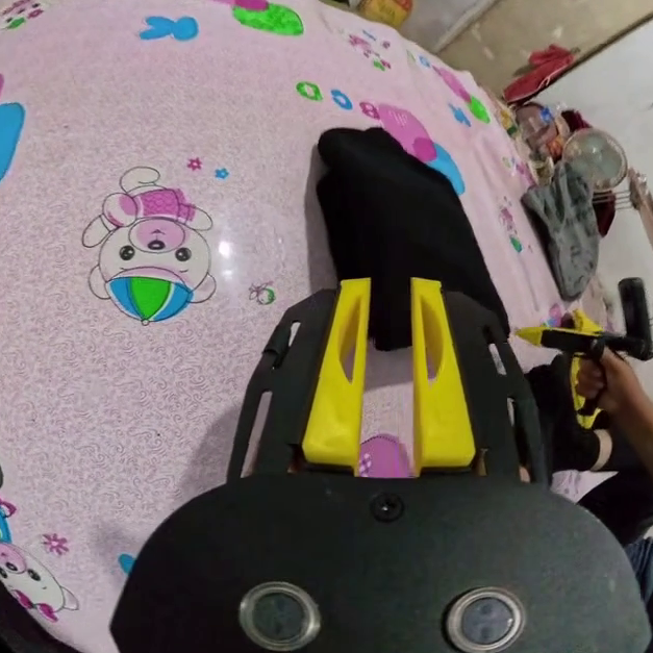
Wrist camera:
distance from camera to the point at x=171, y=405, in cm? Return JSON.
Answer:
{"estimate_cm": 25.0}
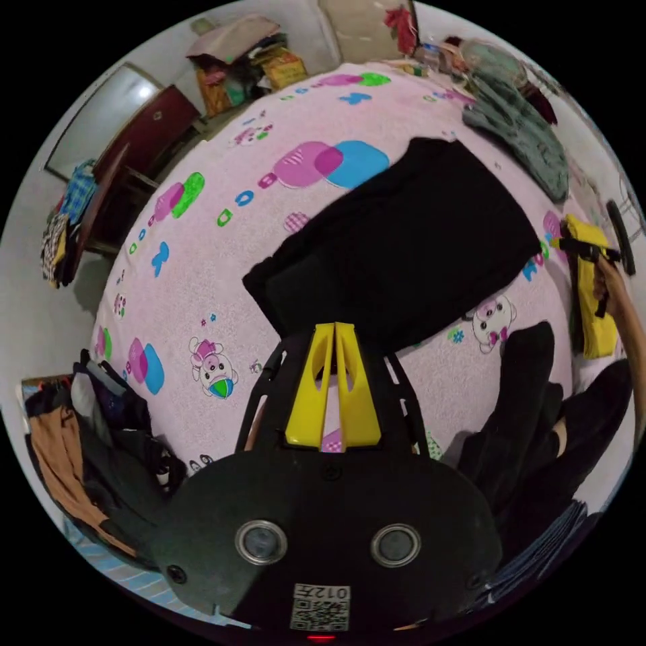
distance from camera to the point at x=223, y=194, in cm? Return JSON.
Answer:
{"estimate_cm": 37.9}
